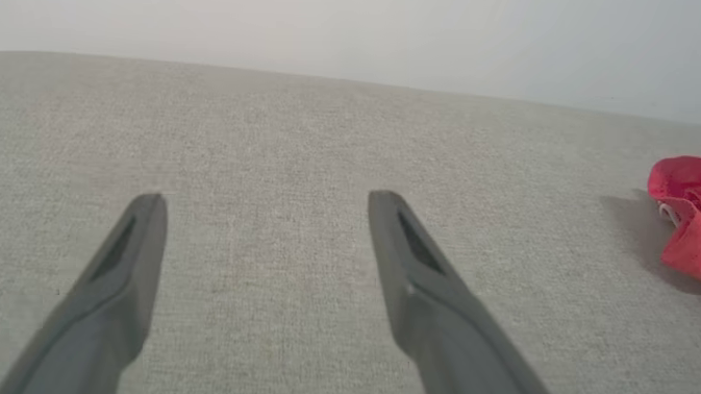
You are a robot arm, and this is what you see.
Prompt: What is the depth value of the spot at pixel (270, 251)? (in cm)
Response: 28.0 centimetres.

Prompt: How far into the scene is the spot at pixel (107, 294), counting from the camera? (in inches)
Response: The camera is 3.0 inches from the spot at pixel (107, 294).

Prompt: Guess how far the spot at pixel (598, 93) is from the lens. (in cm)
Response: 76.8 centimetres, roughly.

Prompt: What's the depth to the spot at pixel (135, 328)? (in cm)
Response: Depth: 8.3 centimetres.

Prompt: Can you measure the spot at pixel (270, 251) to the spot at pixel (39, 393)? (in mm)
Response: About 217 millimetres.

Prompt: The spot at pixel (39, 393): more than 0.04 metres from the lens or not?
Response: Yes.

